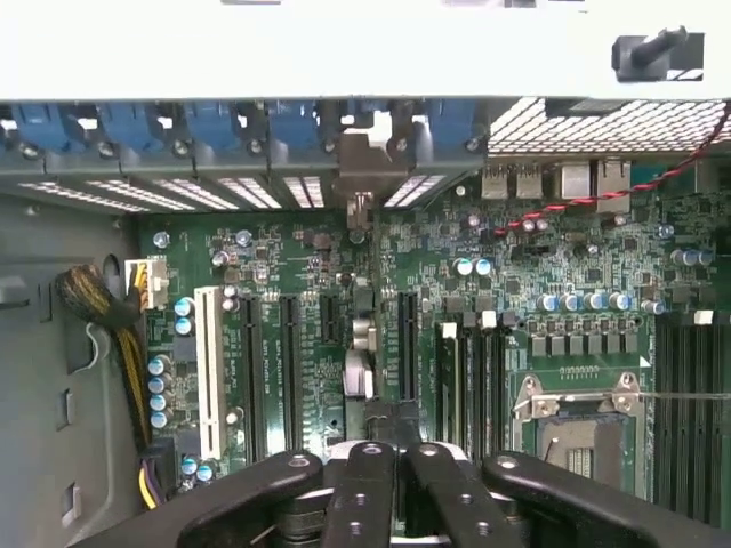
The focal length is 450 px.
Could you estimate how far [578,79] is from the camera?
0.286 feet

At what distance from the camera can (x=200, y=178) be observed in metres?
0.14

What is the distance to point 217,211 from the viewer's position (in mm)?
224

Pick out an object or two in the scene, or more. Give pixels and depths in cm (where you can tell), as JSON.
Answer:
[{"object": "gpu", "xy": [360, 343]}, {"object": "empty CPU socket", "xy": [576, 427], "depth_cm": 24.3}]

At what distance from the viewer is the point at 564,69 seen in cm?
8.7

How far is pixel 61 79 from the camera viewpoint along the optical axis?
0.08 meters

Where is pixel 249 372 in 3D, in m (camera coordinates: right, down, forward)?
(-0.059, 0.048, 0.230)

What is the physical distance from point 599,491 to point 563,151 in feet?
0.50

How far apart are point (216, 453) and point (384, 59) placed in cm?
20.1

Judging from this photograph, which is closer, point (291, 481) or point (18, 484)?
point (291, 481)

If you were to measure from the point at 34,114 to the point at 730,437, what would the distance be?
0.34 m

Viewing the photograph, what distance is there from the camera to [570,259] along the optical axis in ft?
0.79

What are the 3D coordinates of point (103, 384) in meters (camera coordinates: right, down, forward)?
(-0.117, 0.047, 0.201)

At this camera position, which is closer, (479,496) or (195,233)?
(479,496)

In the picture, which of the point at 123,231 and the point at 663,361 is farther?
the point at 663,361

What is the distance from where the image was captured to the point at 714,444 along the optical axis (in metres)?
0.25

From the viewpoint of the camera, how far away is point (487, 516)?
0.258 feet

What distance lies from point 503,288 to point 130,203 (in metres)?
0.18
